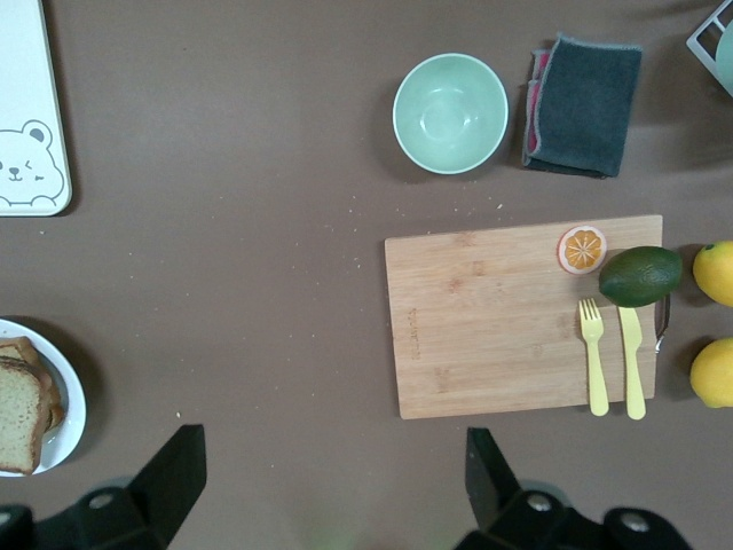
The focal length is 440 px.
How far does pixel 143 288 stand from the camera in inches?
22.19

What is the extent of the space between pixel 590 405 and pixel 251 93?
0.567 m

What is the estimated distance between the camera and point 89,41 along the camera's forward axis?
502 mm

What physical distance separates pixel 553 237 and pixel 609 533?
1.537 feet

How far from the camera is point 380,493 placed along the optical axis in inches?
24.36

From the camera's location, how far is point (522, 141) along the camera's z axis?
513mm

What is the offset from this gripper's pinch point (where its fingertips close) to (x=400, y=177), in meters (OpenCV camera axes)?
(0.047, -0.178, 0.361)

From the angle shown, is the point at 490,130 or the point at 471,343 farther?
the point at 471,343

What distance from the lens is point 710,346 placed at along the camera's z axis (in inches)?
21.28

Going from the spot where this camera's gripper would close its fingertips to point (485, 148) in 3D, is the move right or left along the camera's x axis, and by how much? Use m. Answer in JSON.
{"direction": "right", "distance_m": 0.134}

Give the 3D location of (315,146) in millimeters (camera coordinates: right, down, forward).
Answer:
(-63, -154, 520)

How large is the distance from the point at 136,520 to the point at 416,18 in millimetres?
527

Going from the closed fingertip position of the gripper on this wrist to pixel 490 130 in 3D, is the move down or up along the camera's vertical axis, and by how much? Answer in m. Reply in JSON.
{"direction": "up", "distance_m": 0.216}

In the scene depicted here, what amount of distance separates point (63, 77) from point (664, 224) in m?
0.731

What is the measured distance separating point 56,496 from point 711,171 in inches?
38.08

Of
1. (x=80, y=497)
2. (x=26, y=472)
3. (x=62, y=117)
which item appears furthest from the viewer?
(x=80, y=497)

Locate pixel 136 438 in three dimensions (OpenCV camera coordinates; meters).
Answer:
(-0.323, 0.224, 0.611)

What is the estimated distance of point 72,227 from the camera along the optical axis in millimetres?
549

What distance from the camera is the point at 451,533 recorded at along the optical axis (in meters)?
0.630

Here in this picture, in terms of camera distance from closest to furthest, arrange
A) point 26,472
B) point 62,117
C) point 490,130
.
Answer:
point 490,130, point 62,117, point 26,472

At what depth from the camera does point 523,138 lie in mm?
512

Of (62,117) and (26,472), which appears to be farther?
(26,472)

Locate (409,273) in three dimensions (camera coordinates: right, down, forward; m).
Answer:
(0.048, -0.004, 0.536)

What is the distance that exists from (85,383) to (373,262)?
1.394 ft

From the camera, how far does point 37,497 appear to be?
63.5 cm

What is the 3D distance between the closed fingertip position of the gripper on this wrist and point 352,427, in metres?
0.458

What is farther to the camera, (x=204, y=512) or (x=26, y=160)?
(x=204, y=512)
